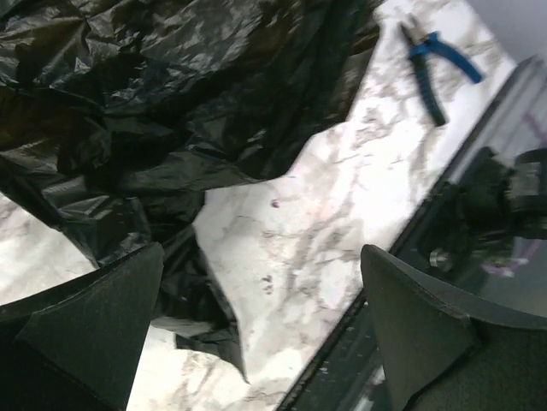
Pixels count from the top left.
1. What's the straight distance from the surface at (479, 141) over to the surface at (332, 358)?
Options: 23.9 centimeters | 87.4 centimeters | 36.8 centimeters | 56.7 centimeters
36.8 centimeters
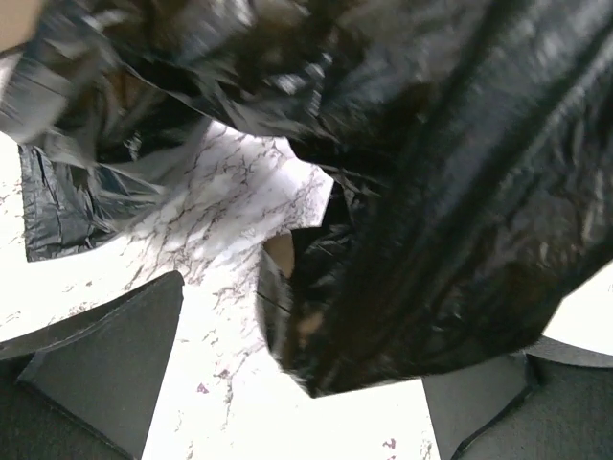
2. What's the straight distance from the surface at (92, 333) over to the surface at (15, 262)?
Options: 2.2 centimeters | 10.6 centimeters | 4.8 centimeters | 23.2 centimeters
23.2 centimeters
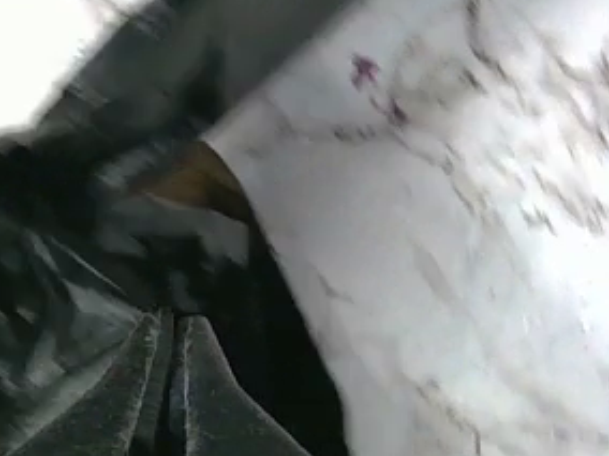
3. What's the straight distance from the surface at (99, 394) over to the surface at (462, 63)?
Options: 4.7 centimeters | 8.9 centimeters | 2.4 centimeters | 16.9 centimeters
16.9 centimeters
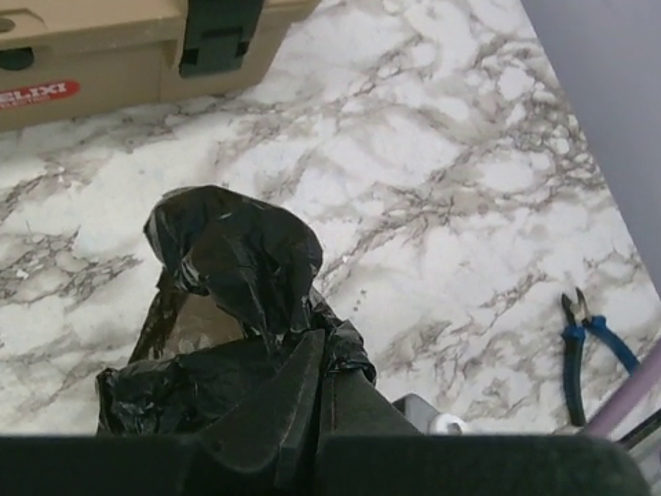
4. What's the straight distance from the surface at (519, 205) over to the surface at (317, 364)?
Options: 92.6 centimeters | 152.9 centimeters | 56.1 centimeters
56.1 centimeters
